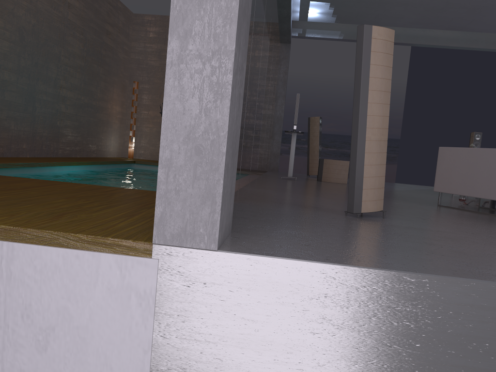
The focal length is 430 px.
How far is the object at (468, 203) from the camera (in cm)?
592.4
